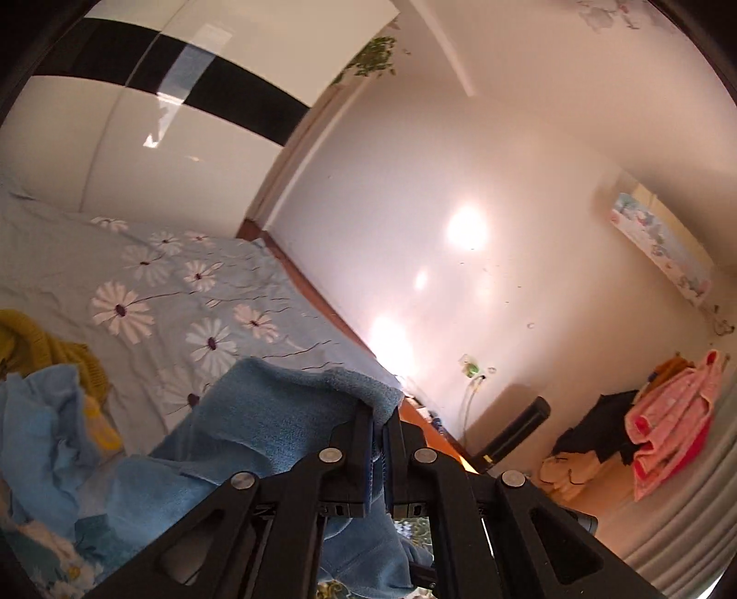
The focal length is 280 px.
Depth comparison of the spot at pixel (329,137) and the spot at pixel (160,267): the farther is the spot at pixel (329,137).
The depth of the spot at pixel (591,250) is 3.8 ft.
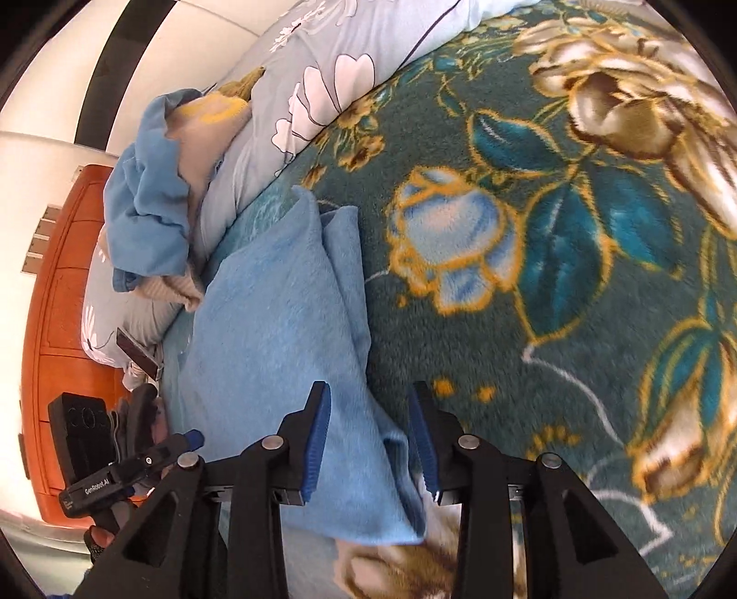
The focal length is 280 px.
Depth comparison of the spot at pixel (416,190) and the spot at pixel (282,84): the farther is the spot at pixel (282,84).
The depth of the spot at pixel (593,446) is 0.2 ft.
